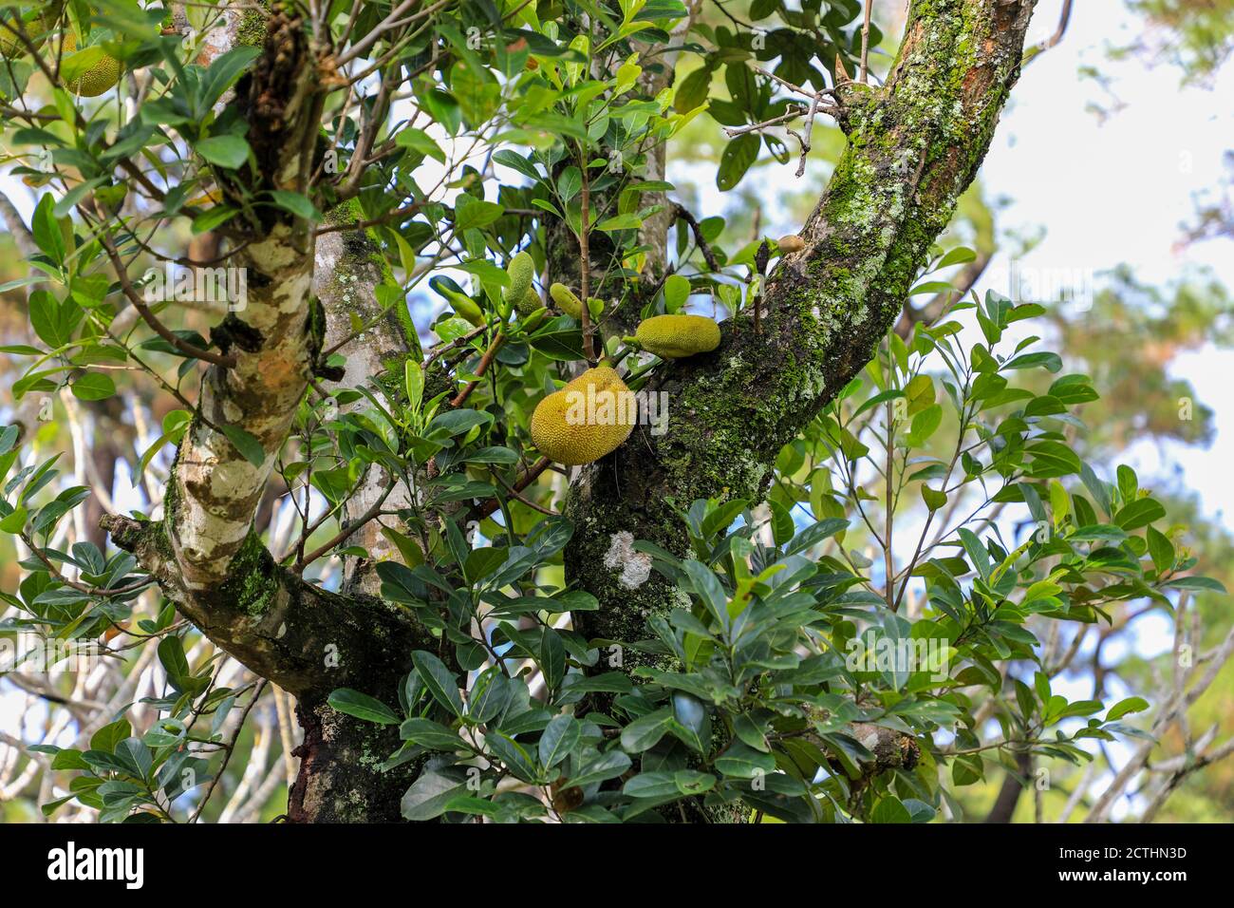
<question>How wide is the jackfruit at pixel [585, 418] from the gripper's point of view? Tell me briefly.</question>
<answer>About 0.15 m.</answer>
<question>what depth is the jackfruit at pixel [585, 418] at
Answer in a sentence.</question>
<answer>The camera is 2.99 m from the jackfruit at pixel [585, 418].</answer>
